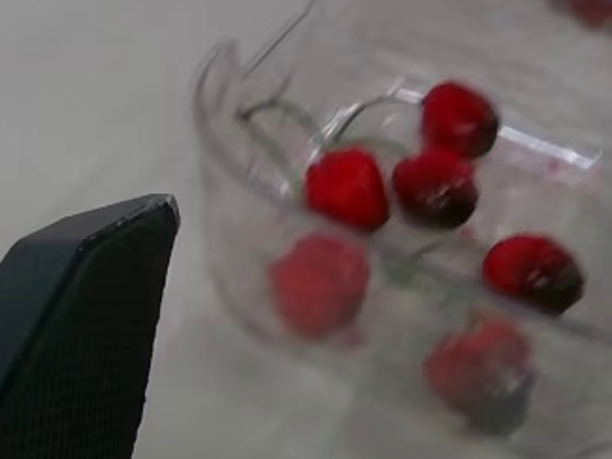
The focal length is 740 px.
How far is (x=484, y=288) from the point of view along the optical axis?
23.5cm

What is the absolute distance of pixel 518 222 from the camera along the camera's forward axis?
0.26 metres

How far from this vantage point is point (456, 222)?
0.25m

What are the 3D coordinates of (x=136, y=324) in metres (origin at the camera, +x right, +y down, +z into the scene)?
(-0.019, 0.010, 0.085)

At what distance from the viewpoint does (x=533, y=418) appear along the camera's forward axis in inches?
8.45

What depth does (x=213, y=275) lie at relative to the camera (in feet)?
0.76

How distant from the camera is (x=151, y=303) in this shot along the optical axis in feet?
0.30

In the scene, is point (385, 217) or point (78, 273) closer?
point (78, 273)

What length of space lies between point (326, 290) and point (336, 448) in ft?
0.14

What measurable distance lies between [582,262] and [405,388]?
8.6cm

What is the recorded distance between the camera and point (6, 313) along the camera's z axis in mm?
68

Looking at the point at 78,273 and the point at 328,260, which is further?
the point at 328,260

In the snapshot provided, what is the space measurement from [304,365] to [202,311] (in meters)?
0.03

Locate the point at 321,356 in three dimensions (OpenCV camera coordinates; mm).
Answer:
(5, 36, 219)

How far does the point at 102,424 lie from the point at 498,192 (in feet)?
0.72

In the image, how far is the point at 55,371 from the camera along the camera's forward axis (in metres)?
0.07

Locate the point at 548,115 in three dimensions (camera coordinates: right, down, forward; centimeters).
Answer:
(10.3, -4.8, 30.5)

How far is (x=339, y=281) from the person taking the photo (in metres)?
0.21

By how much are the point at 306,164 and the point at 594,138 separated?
0.412 feet

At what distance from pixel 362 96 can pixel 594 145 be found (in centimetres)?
9.9
